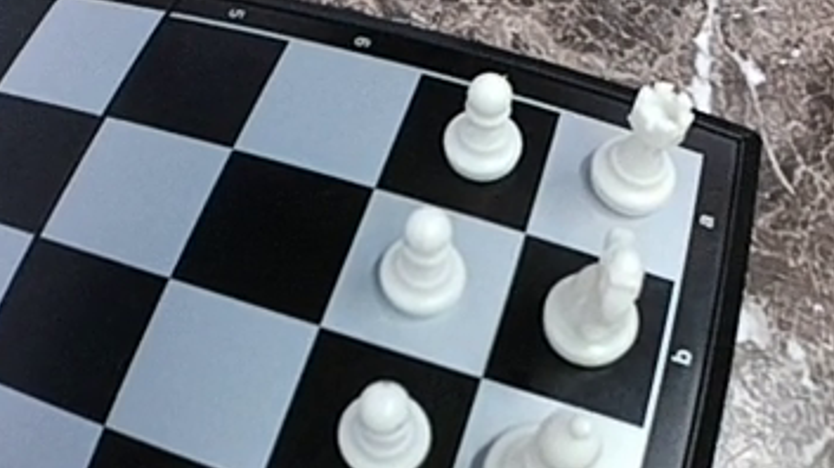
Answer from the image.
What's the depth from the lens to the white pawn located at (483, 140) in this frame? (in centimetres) 15.6 centimetres
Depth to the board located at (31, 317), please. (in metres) 0.151 metres
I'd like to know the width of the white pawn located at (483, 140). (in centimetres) 1.4 centimetres
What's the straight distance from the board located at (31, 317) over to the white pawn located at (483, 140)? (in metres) 0.096 metres
